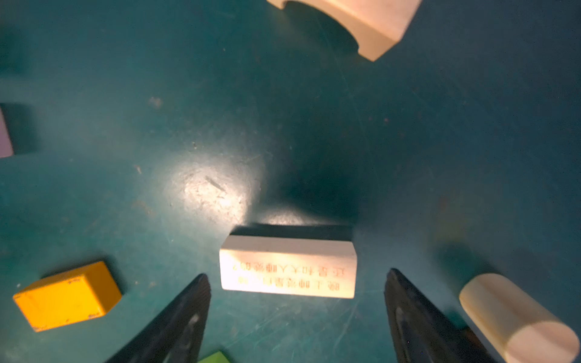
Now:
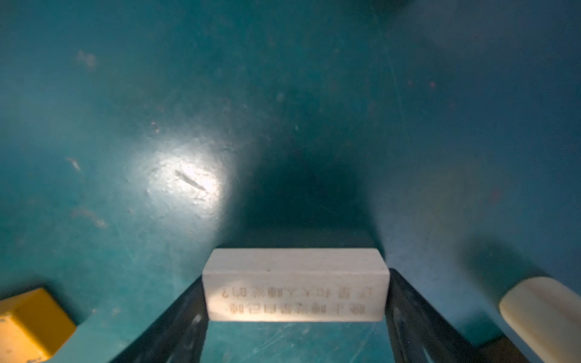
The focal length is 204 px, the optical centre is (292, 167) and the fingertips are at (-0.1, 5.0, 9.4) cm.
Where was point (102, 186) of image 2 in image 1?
[154, 186]
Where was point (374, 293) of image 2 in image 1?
[346, 273]
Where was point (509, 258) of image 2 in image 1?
[462, 255]
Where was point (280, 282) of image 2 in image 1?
[275, 260]
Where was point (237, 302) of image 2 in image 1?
[243, 274]
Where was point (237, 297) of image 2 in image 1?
[243, 270]
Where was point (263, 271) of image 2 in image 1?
[263, 251]
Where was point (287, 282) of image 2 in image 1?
[280, 261]
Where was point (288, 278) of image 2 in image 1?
[281, 257]
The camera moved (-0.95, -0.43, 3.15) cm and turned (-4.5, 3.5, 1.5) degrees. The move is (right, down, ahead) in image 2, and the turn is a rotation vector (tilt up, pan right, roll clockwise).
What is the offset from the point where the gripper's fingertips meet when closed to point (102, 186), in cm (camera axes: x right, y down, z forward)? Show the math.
Match in image 1: (154, 186)
Lens distortion: small
With the camera's turn undone = (154, 186) rotated by (4.5, -3.5, -1.5) degrees = (136, 174)
Parallax in x = 136 - 102 = 34 px
Pixels from centre = 136 - 292 = -156 px
Depth = (focal length * move right - pixels from centre * move ahead) / parallax = (204 * (-0.95) - (-156) * 3.15) / 34 = (-193.8 - (-491.4)) / 34 = 297.6 / 34 = 8.8 cm
Right of the camera = (x - centre x) * depth / focal length = (102 - 292) * 8.8 / 204 = -8.2 cm
Down from the camera = (y - centre y) * depth / focal length = (186 - 167) * 8.8 / 204 = 0.8 cm
Offset = (right, down, depth) - fingertips = (-8.2, 0.8, 8.8) - (-0.1, 5.0, 9.4) = (-8.1, -4.2, -0.6) cm
Would closing now pinch that exact spot? no
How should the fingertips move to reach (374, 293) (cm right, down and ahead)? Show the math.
Match in image 1: (346, 273)
Lens distortion: small
With the camera's turn undone = (346, 273) rotated by (4.5, -3.5, -1.5) degrees = (334, 251)
Parallax in y = 251 - 293 = -42 px
Pixels from centre = 251 - 167 = 84 px
Depth = (focal length * move down - pixels from centre * move ahead) / parallax = (204 * (-0.43) - 84 * 3.15) / (-42) = (-87.72 - 264.6) / (-42) = -352.32 / (-42) = 8.4 cm
Right of the camera: about 3.4 cm
Down from the camera: about 4.9 cm
Offset = (right, down, depth) - fingertips = (3.4, 4.9, 8.4) - (-0.1, 5.0, 9.4) = (3.5, -0.1, -1.0) cm
Would closing now pinch that exact spot? maybe
